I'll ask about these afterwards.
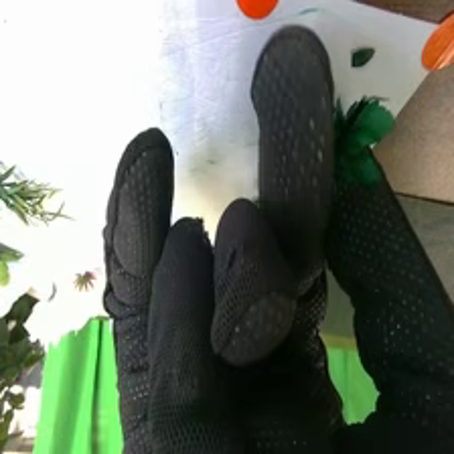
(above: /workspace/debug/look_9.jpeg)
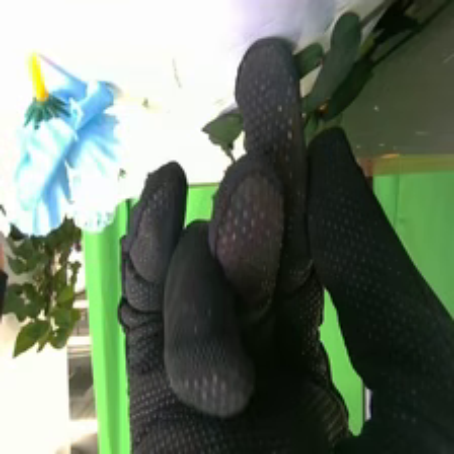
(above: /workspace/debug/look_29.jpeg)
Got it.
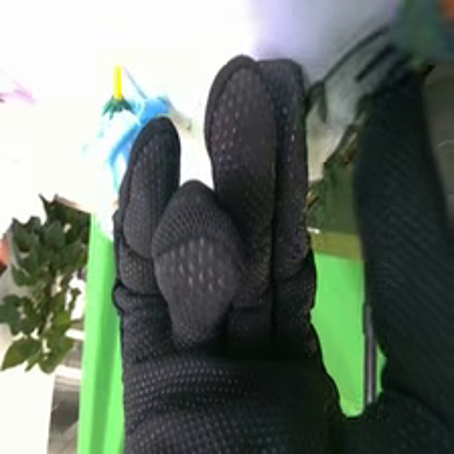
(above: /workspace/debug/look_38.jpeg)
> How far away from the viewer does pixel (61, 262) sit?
2.41 m.
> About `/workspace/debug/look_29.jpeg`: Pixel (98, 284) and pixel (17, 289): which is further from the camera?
Pixel (17, 289).
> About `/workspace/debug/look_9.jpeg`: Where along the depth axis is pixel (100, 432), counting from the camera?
1.15 m.
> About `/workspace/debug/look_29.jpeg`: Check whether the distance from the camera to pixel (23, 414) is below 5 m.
Yep.
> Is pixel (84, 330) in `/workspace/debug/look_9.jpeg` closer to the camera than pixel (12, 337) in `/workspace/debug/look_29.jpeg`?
Yep.
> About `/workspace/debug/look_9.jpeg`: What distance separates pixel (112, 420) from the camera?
1.17 m.
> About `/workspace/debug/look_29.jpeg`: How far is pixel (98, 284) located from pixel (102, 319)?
0.11 m.
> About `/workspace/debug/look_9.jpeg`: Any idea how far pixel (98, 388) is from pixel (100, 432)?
0.12 m.
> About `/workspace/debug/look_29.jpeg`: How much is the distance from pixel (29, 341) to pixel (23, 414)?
0.56 m.
